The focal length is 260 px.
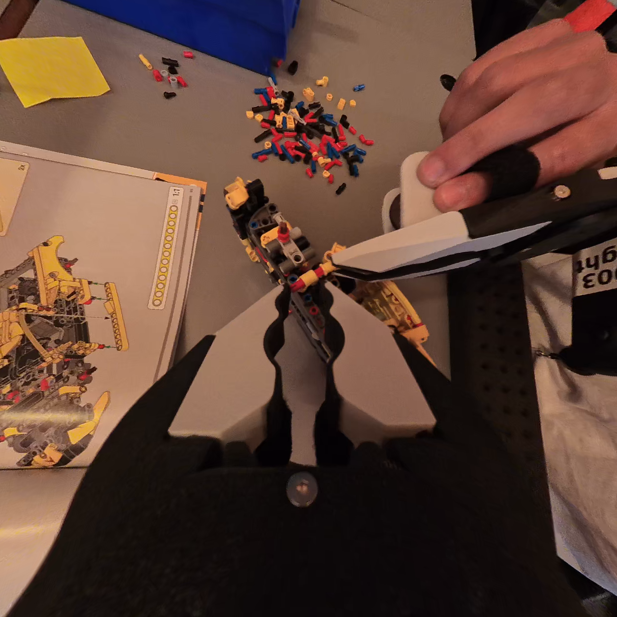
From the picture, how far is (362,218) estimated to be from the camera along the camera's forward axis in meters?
0.31

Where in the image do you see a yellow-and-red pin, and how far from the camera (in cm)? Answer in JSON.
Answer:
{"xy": [308, 277], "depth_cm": 14.2}

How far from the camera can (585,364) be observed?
0.15 meters

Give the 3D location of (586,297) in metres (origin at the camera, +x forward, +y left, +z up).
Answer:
(0.157, -0.168, 0.007)

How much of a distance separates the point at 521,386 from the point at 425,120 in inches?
14.78

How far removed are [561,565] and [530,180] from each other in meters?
0.45

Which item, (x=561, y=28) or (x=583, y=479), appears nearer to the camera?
(x=561, y=28)

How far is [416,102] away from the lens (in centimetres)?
38.2

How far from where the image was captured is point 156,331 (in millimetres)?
221

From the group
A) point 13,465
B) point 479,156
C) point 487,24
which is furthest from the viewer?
point 487,24

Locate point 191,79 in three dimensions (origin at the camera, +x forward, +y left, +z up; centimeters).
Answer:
(29.8, 13.5, 26.4)

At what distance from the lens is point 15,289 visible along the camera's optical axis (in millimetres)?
206

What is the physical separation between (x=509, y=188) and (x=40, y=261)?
1.092 feet

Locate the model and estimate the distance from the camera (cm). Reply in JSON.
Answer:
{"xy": [283, 254], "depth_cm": 16.8}

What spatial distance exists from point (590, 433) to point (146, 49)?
0.62 meters

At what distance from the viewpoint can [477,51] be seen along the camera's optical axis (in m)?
0.72

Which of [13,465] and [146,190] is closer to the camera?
[13,465]

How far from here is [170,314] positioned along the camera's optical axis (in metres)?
0.23

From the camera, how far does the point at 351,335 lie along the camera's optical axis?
0.10 metres
